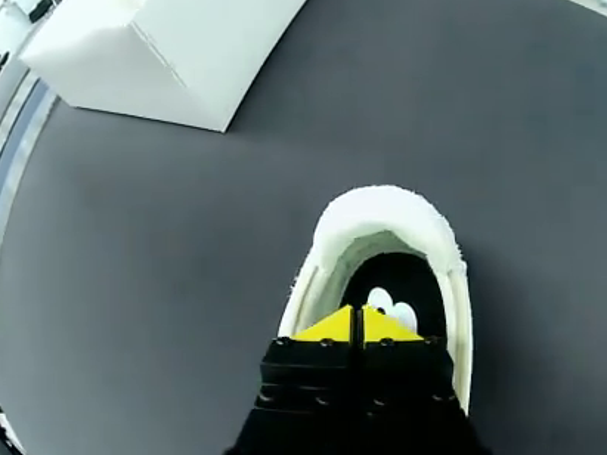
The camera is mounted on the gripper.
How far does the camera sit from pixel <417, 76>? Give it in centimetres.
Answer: around 22.5 cm
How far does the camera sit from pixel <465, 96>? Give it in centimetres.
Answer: around 20.9 cm
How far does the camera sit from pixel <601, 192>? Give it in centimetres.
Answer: around 15.6 cm
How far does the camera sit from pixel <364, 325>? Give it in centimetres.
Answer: around 10.0 cm
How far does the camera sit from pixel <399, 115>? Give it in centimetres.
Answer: around 22.0 cm
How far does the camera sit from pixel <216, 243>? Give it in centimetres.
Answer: around 23.6 cm
